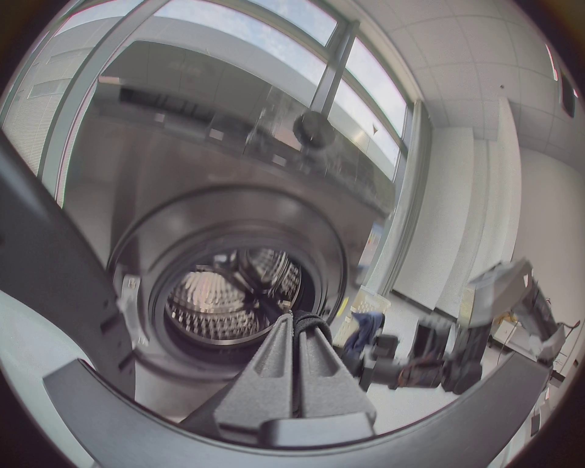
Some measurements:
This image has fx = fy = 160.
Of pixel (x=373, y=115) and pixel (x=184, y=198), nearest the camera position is pixel (x=184, y=198).
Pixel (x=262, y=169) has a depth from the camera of 0.188m.
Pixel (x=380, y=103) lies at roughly 1.282m from the camera.
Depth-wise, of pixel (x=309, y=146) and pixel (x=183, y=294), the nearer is pixel (x=309, y=146).
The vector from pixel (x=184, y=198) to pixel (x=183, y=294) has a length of 0.438m.
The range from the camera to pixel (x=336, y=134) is 0.231m.
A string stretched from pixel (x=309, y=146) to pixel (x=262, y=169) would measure 0.075m.
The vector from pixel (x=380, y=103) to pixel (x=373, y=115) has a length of 0.239m.
